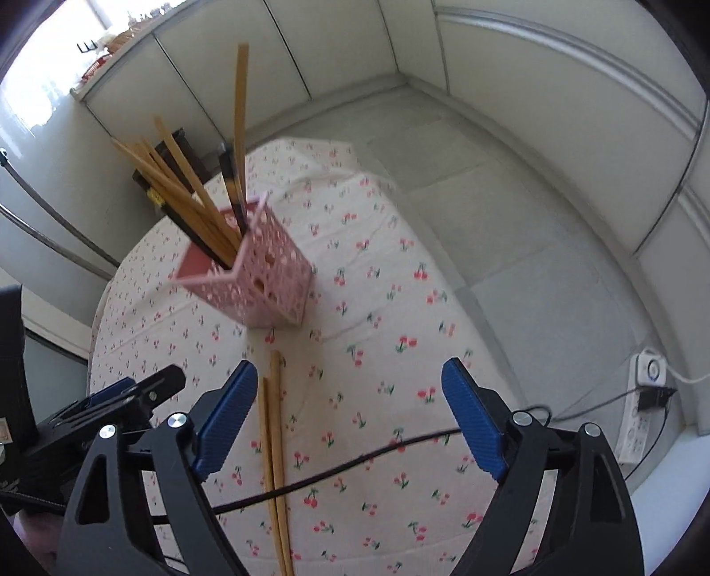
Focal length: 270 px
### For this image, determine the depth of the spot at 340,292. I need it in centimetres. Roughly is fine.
about 25 centimetres

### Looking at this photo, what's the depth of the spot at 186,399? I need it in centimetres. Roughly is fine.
about 25 centimetres

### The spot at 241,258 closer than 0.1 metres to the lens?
no

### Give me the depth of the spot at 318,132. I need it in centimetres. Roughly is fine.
about 93 centimetres

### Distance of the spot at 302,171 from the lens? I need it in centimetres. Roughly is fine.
about 35 centimetres

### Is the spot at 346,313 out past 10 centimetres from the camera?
yes

